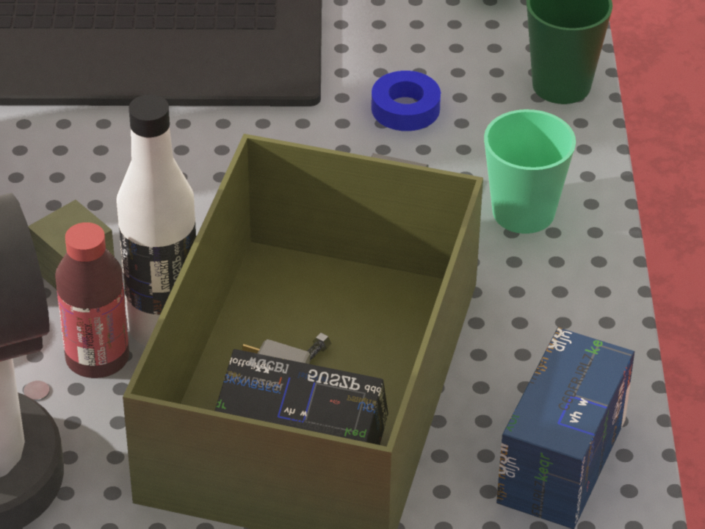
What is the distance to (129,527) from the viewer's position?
167.0 centimetres

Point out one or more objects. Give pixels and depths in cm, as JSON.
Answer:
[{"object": "coin", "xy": [37, 390], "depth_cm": 176.6}, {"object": "bottle", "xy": [92, 304], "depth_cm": 172.0}]

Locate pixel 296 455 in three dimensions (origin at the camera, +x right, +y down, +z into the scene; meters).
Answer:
(-0.040, 0.137, 1.596)

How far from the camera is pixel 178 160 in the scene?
1966 mm

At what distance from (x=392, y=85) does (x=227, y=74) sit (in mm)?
153

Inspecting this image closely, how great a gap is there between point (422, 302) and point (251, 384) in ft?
0.73

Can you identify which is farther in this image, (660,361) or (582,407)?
(660,361)

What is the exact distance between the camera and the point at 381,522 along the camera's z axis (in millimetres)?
1624

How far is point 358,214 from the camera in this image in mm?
1833

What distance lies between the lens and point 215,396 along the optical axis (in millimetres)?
1761

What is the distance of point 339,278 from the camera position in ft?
6.10

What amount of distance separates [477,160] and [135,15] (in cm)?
36.8

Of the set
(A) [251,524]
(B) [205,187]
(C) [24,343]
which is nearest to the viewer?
(C) [24,343]

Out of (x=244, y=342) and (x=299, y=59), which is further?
(x=299, y=59)

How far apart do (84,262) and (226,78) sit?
37.7 centimetres

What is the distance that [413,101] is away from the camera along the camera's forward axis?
6.651 feet

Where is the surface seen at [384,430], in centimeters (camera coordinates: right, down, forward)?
(2.5, 13.0, 173.7)

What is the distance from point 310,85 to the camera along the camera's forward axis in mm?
2023
